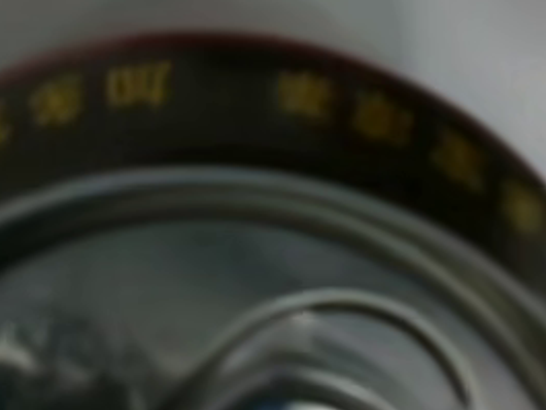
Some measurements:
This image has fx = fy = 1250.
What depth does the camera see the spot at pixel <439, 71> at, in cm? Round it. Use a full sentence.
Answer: The spot at pixel <439, 71> lies at roughly 18 centimetres from the camera.
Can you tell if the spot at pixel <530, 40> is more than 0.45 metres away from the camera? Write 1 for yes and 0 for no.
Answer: 0
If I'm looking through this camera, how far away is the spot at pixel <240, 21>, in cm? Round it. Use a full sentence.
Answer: Looking through the camera, the spot at pixel <240, 21> is about 18 centimetres away.
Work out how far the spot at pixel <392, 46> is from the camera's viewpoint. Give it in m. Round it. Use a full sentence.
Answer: The distance between the lens and the spot at pixel <392, 46> is 0.18 metres.
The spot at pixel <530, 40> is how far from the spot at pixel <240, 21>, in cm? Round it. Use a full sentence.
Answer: The direct distance between the spot at pixel <240, 21> and the spot at pixel <530, 40> works out to 4 centimetres.
